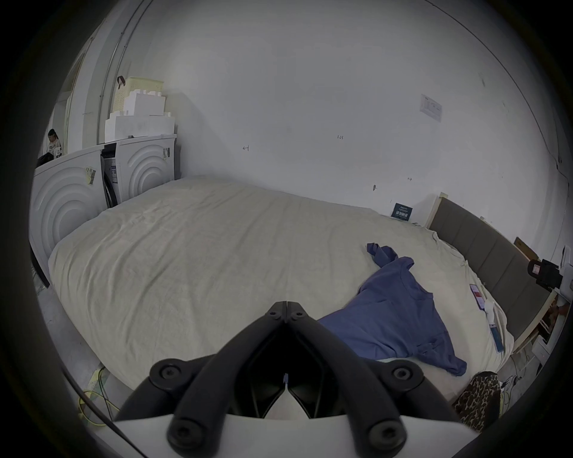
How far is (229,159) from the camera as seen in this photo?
1.180 meters

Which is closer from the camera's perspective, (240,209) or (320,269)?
(320,269)

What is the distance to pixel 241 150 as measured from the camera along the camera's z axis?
1.137 m

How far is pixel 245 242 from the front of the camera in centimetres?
54.3

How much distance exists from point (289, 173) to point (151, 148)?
3.328 feet

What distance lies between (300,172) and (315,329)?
117.3 cm

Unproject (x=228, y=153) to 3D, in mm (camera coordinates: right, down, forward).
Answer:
(-445, -582, 1158)

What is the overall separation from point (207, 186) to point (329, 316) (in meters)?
0.999

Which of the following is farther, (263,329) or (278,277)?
(278,277)

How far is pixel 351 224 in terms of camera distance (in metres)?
0.829

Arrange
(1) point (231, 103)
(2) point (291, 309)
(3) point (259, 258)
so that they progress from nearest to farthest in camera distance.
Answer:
(2) point (291, 309) → (3) point (259, 258) → (1) point (231, 103)

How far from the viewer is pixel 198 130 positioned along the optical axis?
1097 mm

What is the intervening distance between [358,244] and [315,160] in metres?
0.705

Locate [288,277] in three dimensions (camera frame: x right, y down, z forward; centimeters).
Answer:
(0.5, 13.0, 44.5)

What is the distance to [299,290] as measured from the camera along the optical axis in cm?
40.9

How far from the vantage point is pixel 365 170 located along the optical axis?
107.4 cm

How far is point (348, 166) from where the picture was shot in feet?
3.552

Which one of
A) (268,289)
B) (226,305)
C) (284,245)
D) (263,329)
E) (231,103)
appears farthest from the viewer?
(231,103)

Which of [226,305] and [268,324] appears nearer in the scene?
[268,324]

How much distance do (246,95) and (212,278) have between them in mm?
1222

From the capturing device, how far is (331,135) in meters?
1.007

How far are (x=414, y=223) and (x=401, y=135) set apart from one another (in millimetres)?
698

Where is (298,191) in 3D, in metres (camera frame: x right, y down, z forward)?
(0.088, -0.275, 1.217)
